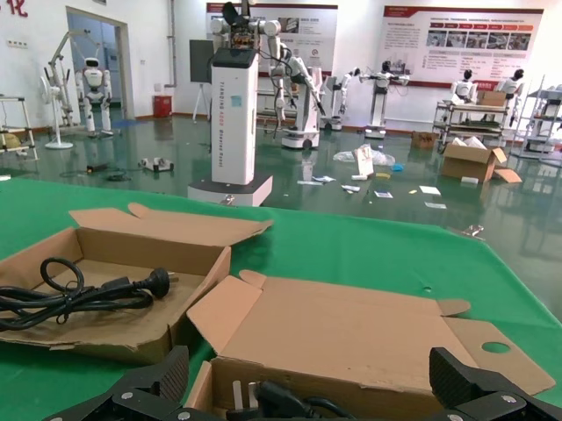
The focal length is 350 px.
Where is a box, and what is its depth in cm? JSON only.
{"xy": [348, 346], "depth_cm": 32.8}
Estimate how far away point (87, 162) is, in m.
4.301
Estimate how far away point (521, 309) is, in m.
0.468
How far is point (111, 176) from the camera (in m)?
3.807
